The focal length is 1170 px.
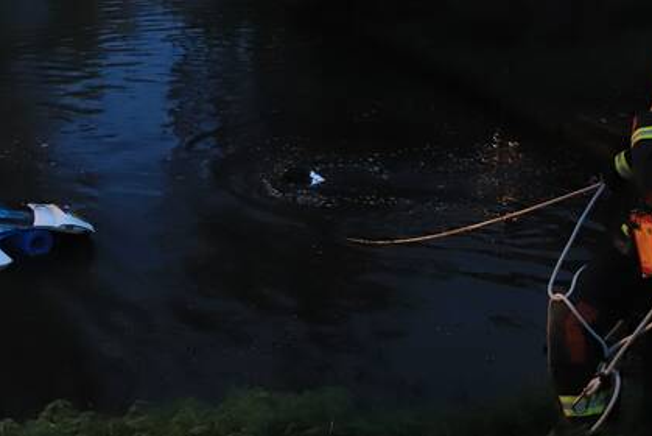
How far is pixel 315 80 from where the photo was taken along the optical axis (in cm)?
2313

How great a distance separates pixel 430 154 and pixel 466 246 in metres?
4.08

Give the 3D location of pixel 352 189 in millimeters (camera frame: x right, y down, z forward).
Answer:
(336, -391, 15812)

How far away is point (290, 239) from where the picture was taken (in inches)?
546

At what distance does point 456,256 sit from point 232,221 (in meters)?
2.78

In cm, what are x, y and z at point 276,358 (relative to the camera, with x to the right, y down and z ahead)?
(-46, 126, 1069)

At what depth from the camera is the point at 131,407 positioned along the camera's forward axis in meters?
8.67

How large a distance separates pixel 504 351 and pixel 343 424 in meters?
3.86

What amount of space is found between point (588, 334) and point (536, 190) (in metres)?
10.2

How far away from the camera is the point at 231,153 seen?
58.1 feet

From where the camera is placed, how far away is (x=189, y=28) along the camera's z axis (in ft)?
94.5

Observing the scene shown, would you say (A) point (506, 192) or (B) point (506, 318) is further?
(A) point (506, 192)

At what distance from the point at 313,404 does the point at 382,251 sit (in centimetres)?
591

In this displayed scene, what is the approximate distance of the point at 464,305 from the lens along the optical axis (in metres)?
12.1

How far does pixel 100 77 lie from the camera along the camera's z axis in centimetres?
2306

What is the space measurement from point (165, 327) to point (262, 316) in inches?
39.1

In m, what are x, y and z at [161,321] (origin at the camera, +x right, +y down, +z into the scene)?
(-1.61, 1.01, 11.38)

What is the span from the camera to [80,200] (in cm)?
1519

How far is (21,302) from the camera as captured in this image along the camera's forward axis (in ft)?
37.6
